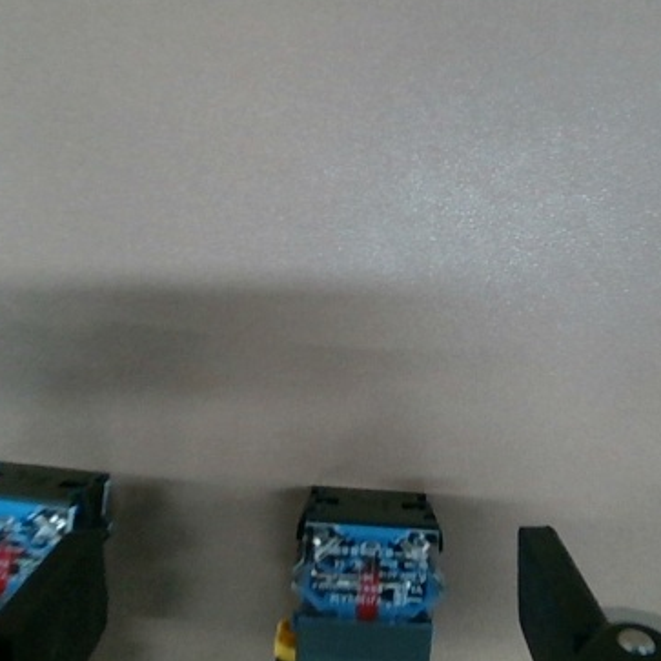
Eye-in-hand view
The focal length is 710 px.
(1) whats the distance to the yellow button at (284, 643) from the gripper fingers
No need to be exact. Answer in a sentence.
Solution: The yellow button at (284, 643) sits 3 centimeters from the gripper's fingertips.
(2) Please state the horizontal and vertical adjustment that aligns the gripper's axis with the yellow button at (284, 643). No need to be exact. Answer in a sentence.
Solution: The in-plane displacement from the gripper axis to the yellow button at (284, 643) amounts to 1 centimeter left and 3 centimeters down.
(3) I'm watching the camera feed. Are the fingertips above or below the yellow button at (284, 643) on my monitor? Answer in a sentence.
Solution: In the 2D image, the fingertips are above the yellow button at (284, 643).
